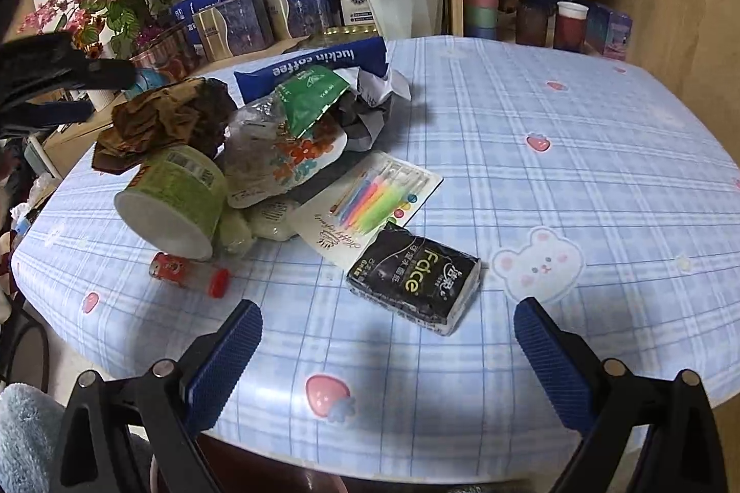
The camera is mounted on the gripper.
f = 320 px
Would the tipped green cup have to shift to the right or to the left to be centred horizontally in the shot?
Right
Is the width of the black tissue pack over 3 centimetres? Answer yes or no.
Yes
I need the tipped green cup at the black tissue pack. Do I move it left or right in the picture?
Right
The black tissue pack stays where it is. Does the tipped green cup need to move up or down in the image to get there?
Down
